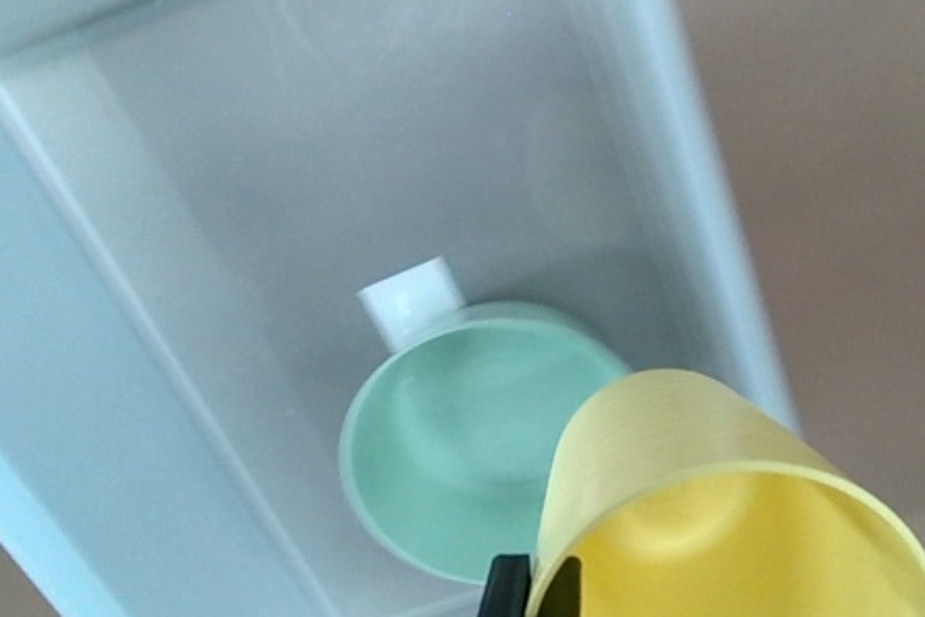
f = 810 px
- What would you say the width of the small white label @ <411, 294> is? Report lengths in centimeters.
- The small white label @ <411, 294> is approximately 2.6 centimeters in width.
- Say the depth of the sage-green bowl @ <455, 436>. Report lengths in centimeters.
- The sage-green bowl @ <455, 436> has a depth from the camera of 35.8 centimeters.
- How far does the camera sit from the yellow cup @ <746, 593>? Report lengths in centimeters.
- Measured from the camera, the yellow cup @ <746, 593> is 21.9 centimeters away.
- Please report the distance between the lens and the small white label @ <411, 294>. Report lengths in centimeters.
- From the viewpoint of this photo, the small white label @ <411, 294> is 33.5 centimeters away.
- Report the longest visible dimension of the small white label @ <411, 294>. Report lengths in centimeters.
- The longest measurement of the small white label @ <411, 294> is around 3.9 centimeters.
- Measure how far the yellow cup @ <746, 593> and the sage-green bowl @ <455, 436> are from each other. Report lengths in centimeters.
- From the yellow cup @ <746, 593> to the sage-green bowl @ <455, 436> it is 17.3 centimeters.
